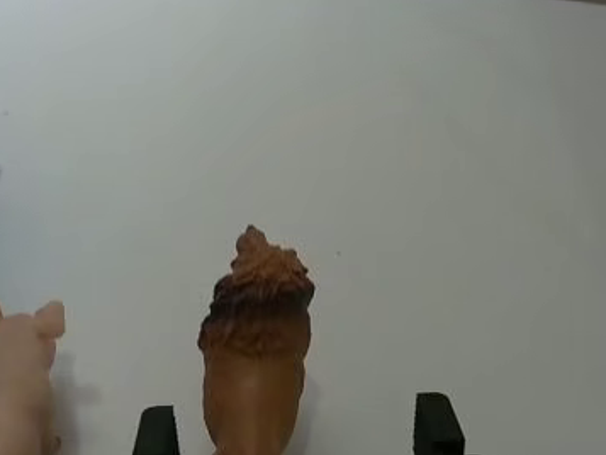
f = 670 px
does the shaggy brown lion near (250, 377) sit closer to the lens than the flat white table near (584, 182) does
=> yep
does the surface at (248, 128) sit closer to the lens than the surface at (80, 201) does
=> nope
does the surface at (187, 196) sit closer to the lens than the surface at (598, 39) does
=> yep
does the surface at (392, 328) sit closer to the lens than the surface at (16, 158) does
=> yep
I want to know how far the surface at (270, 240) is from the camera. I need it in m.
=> The surface at (270, 240) is at a depth of 0.309 m.
